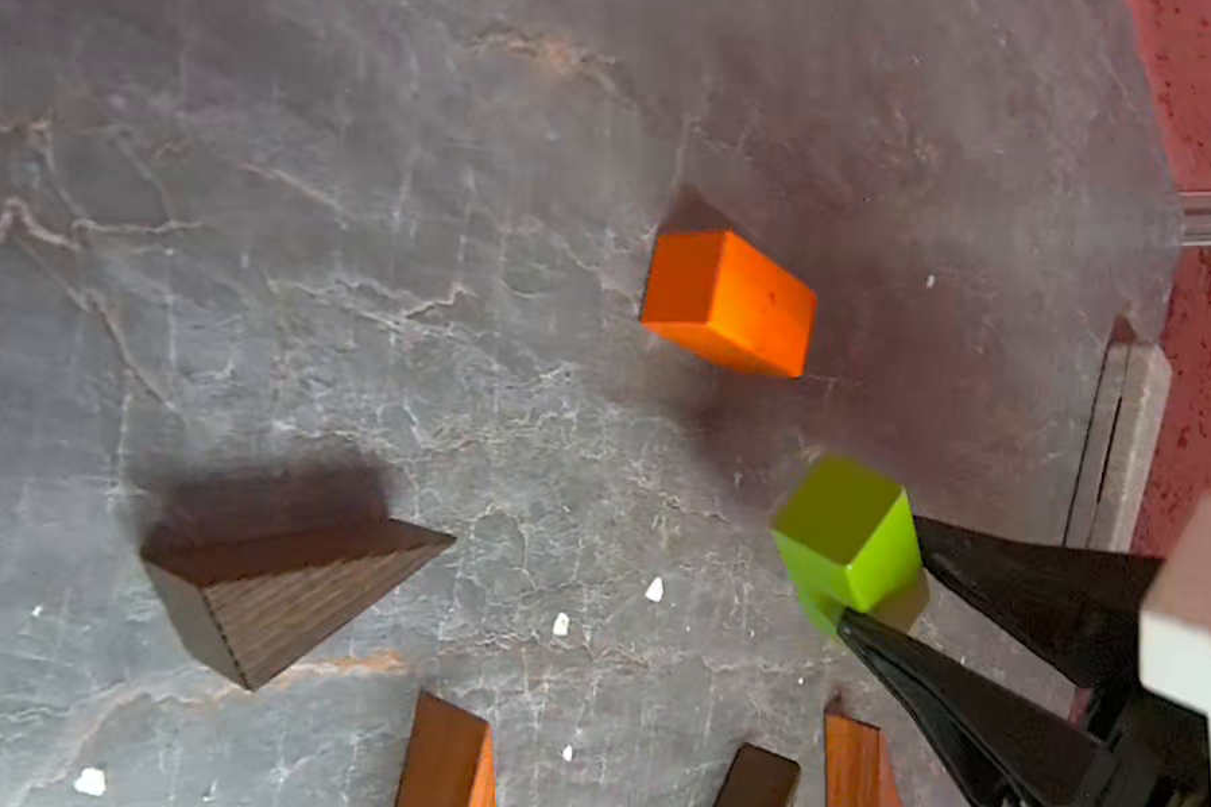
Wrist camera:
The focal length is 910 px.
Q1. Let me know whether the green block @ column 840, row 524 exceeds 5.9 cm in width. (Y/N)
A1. N

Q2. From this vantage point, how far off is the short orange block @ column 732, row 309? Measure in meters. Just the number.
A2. 0.292

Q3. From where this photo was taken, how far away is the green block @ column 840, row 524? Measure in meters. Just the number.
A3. 0.263

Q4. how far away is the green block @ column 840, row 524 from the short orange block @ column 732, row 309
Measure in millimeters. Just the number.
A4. 75

